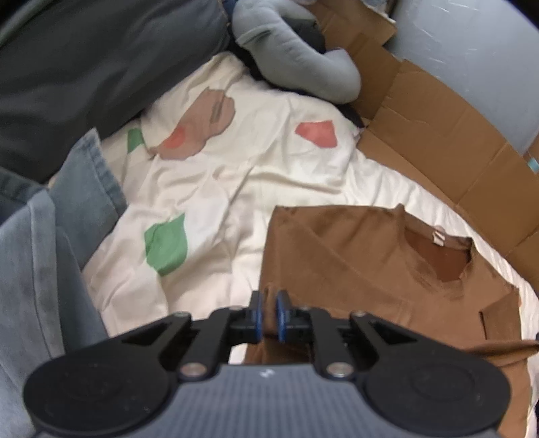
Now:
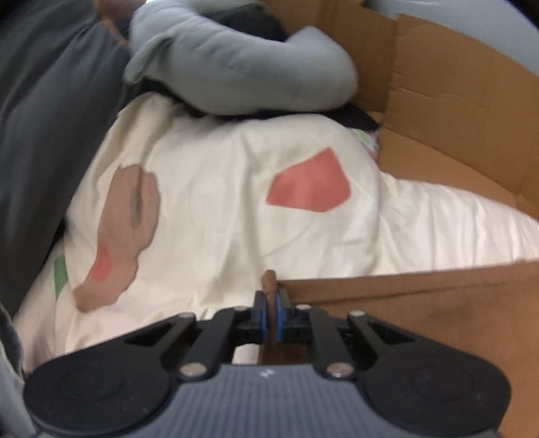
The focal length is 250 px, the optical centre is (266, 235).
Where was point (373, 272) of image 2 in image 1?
[339, 186]
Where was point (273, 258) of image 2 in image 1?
[292, 157]
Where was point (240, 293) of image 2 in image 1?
[273, 166]
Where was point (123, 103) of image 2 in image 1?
[216, 52]
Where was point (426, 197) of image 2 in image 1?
[380, 170]
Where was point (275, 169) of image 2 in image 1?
[301, 120]
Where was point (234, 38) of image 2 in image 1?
[302, 45]
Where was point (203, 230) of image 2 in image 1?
[259, 133]
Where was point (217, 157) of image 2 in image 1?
[273, 103]
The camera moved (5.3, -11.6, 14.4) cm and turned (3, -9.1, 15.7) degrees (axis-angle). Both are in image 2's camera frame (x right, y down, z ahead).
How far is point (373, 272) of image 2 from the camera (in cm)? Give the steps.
Match in image 1: (339, 186)
Lens distortion: too large to triangulate
Depth: about 18.2 cm
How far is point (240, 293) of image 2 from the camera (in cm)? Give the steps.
Match in image 1: (273, 166)
Lens distortion: small
With the camera's turn undone = (273, 166) rotated by (-3, 9.1, -15.7) degrees = (295, 174)
Disparity in y = 174 - 293 = -119 px
Pixels from centre = 174 - 235 = -61 px
Depth = (focal length * move down - pixels from centre * move ahead) / disparity = (250 * (-11.6) - (-61) * 14.4) / (-119) = (-2900 - (-878.4)) / (-119) = -2021.6 / (-119) = 17.0 cm
